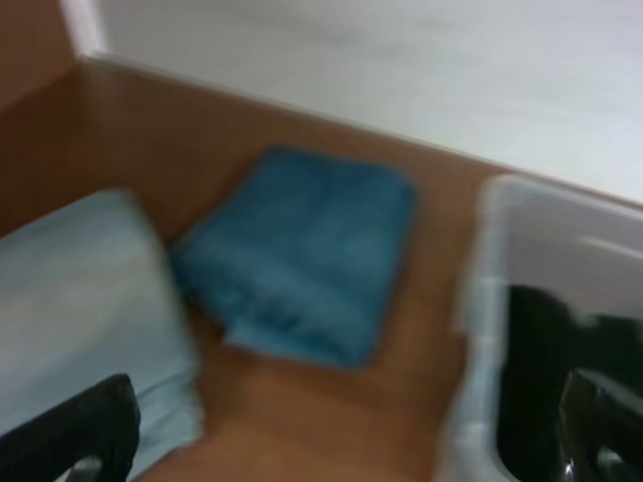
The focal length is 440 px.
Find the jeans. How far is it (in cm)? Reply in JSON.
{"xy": [299, 255], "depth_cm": 40.5}
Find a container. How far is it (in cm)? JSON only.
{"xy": [620, 220], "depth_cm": 38.7}
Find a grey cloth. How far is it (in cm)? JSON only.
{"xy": [51, 322], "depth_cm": 32.9}
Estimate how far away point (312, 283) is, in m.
0.387
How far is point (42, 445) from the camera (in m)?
0.067
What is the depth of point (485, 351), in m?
0.264
